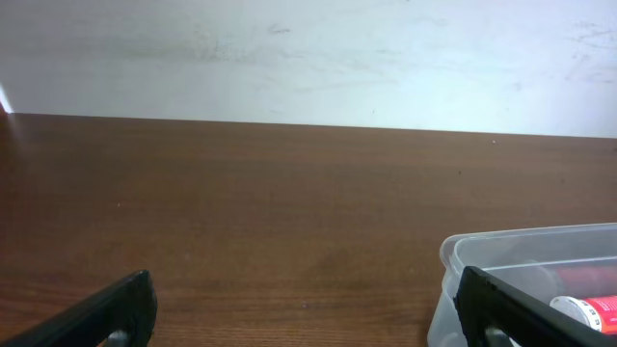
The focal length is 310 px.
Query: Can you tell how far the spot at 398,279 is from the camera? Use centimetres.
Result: 30.5 cm
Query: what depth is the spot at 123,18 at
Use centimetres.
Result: 53.4 cm
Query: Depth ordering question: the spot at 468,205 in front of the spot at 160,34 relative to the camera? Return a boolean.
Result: true
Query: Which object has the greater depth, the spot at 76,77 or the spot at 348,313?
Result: the spot at 76,77
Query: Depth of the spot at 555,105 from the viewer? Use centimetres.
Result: 60.4 cm
